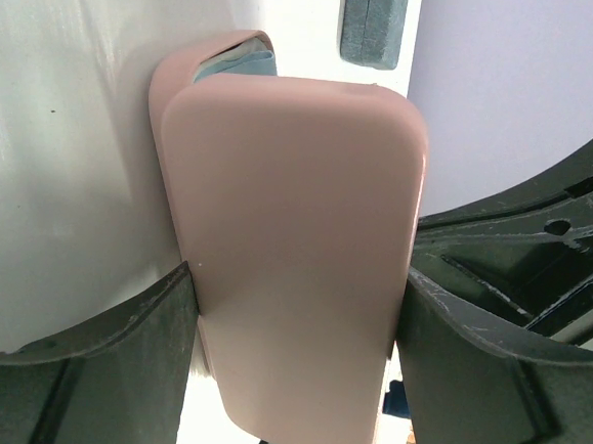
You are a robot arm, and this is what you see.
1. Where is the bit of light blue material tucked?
inside the pink case
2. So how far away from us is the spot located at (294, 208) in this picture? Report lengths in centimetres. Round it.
The range from the camera to the spot located at (294, 208) is 11 centimeters.
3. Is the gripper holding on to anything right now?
Yes, it has a pink case between its fingers.
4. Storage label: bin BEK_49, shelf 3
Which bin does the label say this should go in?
bin BEK_49
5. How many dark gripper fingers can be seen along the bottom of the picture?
There are two dark gripper fingers.
